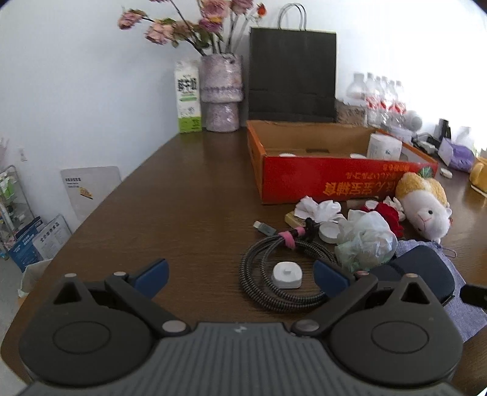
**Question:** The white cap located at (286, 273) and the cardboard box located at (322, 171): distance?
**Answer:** Approx. 6.0 inches.

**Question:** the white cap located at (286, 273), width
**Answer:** Approx. 1.1 inches.

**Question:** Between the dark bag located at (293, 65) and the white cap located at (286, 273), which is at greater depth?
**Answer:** The dark bag.

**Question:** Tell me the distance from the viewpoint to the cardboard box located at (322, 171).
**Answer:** Approx. 11.2 inches.

